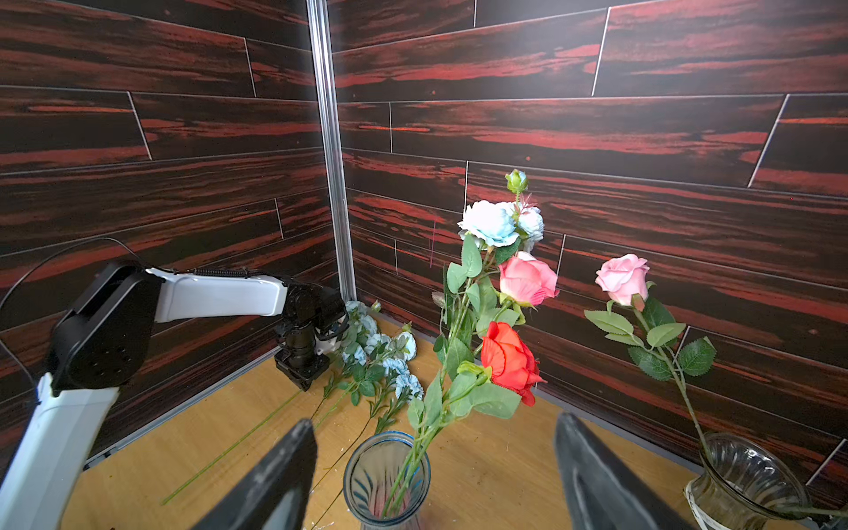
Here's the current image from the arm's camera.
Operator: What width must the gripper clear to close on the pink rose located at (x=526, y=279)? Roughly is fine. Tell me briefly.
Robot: Best guess: 2in.
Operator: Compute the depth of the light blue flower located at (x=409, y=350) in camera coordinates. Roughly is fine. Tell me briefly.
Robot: Looks like 31in.
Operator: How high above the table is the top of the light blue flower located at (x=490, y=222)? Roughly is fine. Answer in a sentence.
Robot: It reaches 19in.
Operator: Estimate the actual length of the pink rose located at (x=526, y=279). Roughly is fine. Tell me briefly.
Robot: close to 3in
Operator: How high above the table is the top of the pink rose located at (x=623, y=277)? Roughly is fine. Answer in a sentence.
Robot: Its top is 17in up.
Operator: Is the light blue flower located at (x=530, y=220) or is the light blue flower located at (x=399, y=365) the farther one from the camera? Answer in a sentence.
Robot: The light blue flower located at (x=399, y=365) is the more distant one.
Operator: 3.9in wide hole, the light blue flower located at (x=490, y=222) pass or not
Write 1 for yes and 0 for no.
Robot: 1
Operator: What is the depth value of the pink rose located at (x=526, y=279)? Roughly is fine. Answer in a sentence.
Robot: I'd estimate 13in.
